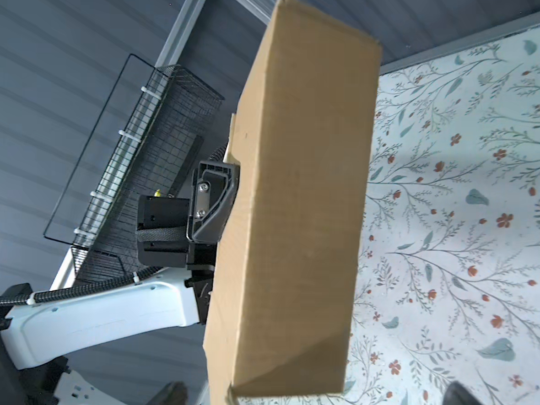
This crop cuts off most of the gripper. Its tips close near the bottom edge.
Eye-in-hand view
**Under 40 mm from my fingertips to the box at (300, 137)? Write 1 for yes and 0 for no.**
0

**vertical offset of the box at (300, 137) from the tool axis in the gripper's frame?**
61 mm up

